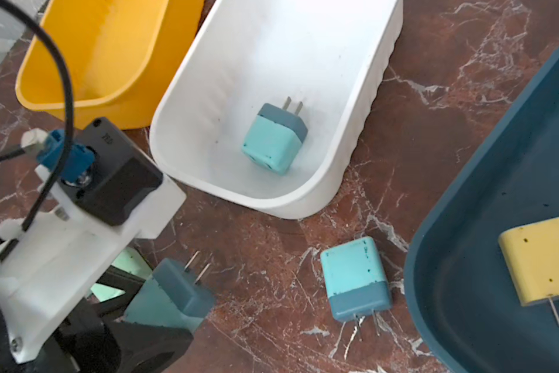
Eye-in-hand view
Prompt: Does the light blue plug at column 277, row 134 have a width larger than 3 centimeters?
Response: Yes.

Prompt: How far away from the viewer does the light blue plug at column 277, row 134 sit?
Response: 0.330 meters.

